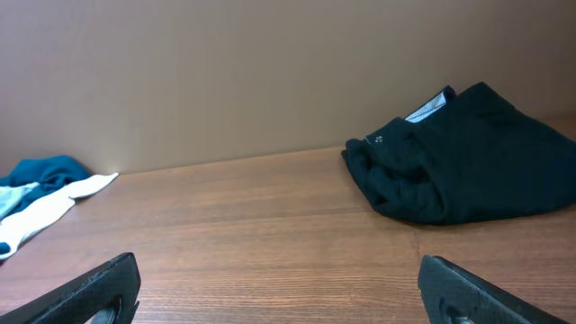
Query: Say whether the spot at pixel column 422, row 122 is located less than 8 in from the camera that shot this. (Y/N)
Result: N
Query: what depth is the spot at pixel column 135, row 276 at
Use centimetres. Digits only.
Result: 9.2
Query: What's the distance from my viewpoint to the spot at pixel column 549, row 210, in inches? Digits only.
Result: 13.1
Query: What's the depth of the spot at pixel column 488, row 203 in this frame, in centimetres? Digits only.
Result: 33.7
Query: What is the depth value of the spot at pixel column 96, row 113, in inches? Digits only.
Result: 25.4
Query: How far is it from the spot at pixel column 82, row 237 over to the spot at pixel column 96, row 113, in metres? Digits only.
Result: 0.285
